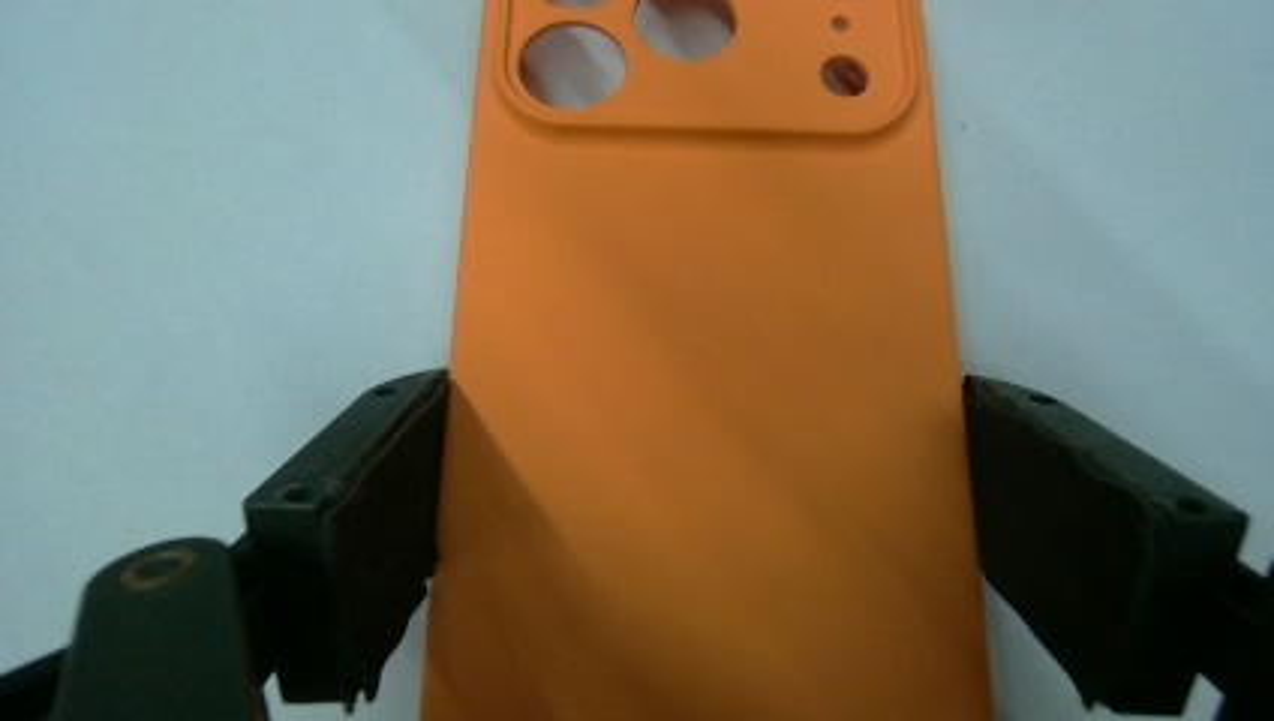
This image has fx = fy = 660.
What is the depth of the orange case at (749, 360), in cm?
8.5
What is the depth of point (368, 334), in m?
0.106
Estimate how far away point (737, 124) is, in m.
0.090
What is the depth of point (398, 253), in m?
0.109
